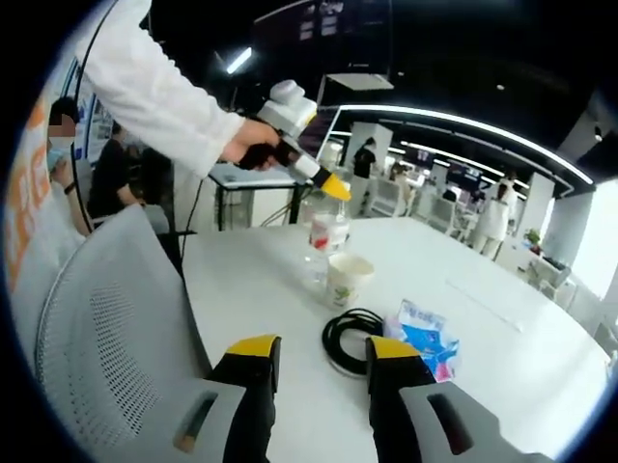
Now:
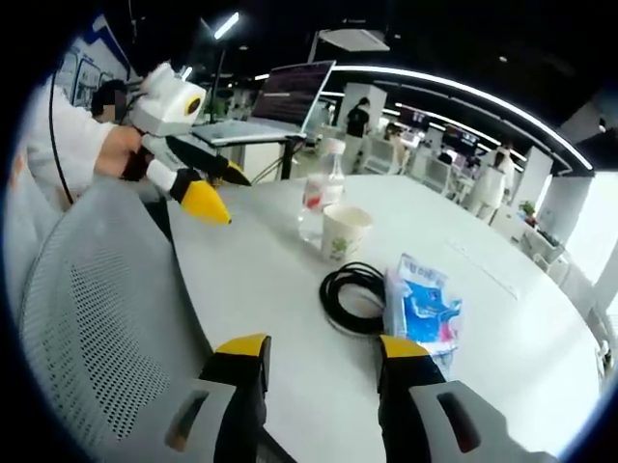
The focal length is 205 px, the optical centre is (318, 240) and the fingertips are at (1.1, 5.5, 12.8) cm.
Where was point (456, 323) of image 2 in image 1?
[453, 363]
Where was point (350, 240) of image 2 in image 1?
[352, 288]
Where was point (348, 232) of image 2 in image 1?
[350, 281]
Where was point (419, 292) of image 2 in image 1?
[417, 336]
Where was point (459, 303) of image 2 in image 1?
[456, 344]
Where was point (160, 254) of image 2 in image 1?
[172, 287]
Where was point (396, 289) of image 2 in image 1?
[393, 334]
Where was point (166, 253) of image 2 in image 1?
[177, 286]
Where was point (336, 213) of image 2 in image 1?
[339, 263]
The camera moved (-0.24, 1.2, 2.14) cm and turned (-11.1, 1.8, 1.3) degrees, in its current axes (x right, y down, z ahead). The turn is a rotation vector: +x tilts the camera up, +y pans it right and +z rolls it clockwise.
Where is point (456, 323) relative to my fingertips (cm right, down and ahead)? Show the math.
In image 1: (453, 363)
Lens distortion: too large to triangulate
Depth: about 23.0 cm
Right of the camera: about 20.0 cm
Down from the camera: about 12.2 cm
From the fingertips = (right, down, depth) - fingertips = (20.0, 12.2, 23.0) - (1.1, 5.5, 12.8) = (18.9, 6.7, 10.2) cm
Between the fingers? no
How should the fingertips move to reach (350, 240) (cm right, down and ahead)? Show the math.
In image 1: (352, 288)
Lens distortion: small
With the camera's turn undone = (352, 288) rotated by (11.1, -1.8, -1.3) degrees = (345, 247)
Disparity in y = 247 - 240 = 7 px, too small to triangulate
Depth: about 28.8 cm
Right of the camera = (x - centre x) * depth / focal length = (350 - 318) * 28.8 / 205 = 4.5 cm
Down from the camera = (y - centre y) * depth / focal length = (240 - 240) * 28.8 / 205 = 0.0 cm
From the fingertips = (right, down, depth) - fingertips = (4.5, 0.0, 28.8) - (1.1, 5.5, 12.8) = (3.4, -5.5, 16.0) cm
Between the fingers? no
